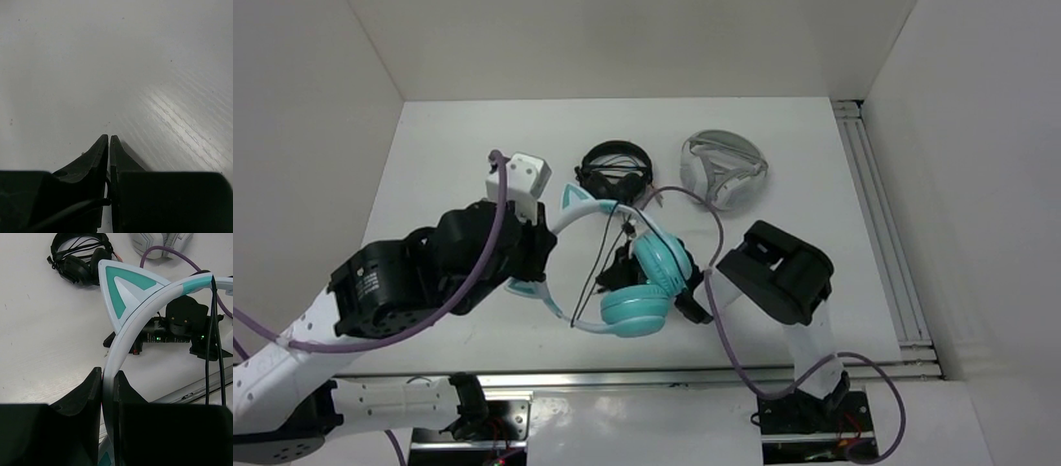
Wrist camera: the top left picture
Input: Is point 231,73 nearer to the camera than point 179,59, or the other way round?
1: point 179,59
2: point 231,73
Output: 2
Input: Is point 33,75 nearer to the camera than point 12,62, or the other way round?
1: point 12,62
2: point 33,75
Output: 2
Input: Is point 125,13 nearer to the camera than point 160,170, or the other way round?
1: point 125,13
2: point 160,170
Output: 2
